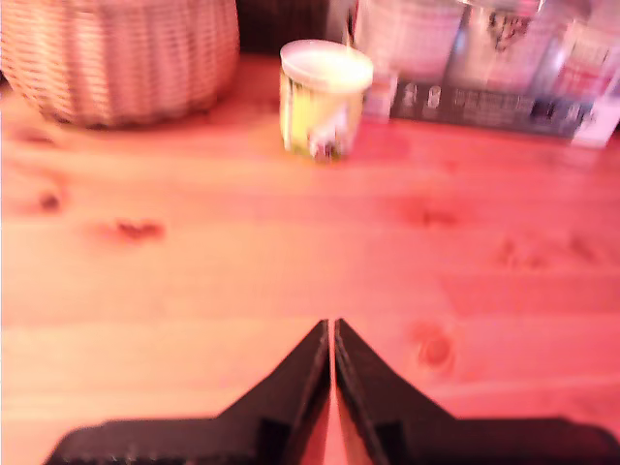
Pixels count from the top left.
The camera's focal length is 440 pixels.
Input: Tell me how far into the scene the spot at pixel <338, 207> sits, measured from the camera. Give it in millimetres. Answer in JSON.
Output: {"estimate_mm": 371}
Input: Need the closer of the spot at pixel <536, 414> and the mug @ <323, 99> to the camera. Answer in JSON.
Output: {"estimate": "spot at pixel <536, 414>"}
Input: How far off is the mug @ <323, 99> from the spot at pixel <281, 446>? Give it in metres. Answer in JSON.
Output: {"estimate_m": 0.33}
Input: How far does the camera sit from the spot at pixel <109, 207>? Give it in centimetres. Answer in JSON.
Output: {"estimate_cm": 33}
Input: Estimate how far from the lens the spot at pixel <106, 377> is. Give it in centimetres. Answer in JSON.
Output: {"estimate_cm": 24}
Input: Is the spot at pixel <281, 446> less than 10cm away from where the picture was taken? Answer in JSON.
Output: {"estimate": true}
